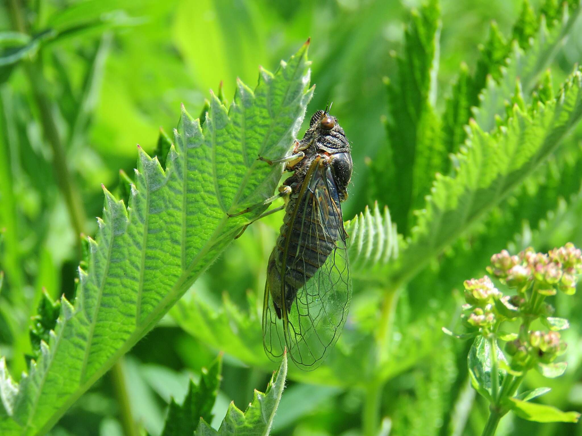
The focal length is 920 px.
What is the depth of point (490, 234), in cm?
10.6
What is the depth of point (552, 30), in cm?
9.4
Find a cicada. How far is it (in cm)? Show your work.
Position in the image: (310, 249)
Opposite edges: (298, 366), (326, 110)
Span in pixels = sqrt((326 - 298)^2 + (366 - 110)^2) = 258 px
True span: about 2.9 cm
Distance = focal length * true span / span in pixels = 920 * 2.9 / 258 = 10.3 cm
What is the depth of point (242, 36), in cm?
12.8
